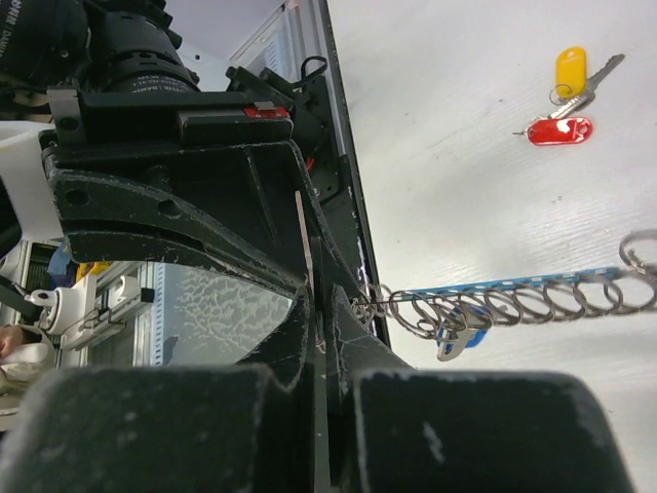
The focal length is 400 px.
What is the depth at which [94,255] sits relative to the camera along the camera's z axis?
0.167 m

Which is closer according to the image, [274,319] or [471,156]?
[471,156]

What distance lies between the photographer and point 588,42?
342 mm

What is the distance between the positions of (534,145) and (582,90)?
5.5 centimetres

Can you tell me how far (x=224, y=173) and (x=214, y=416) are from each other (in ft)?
0.509

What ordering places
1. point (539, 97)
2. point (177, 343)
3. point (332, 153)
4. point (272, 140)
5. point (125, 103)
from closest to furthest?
1. point (125, 103)
2. point (272, 140)
3. point (539, 97)
4. point (332, 153)
5. point (177, 343)

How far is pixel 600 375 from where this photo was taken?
0.951 feet

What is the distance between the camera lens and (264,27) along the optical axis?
0.718 meters

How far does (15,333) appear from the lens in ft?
2.858

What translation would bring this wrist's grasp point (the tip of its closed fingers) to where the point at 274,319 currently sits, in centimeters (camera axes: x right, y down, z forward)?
(-7.0, 7.9, 38.5)

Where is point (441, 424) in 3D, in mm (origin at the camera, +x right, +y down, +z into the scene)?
(9, 14, 32)

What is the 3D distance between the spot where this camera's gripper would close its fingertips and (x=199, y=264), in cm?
5.8

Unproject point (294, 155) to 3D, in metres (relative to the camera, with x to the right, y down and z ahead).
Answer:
(-0.016, -0.043, 0.185)

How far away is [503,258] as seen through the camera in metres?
0.354

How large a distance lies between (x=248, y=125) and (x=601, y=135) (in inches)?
11.73

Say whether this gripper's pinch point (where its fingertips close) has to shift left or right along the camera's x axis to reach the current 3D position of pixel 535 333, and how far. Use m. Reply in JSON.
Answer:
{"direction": "right", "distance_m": 0.171}

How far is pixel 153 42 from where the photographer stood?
21.4 centimetres

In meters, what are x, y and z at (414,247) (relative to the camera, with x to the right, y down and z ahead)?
(0.089, -0.001, 0.418)

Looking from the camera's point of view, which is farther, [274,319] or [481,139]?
[274,319]

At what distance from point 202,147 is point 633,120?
327 mm

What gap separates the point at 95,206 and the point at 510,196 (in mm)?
331

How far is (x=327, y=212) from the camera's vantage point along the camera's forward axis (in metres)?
0.507

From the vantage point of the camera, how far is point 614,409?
280 millimetres

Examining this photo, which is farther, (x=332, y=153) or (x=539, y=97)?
(x=332, y=153)

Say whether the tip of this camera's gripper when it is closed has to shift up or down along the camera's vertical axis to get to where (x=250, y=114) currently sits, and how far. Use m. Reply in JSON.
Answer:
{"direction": "up", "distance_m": 0.075}

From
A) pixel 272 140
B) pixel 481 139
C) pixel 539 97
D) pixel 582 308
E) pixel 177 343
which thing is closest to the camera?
pixel 272 140

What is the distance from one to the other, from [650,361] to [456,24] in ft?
1.226
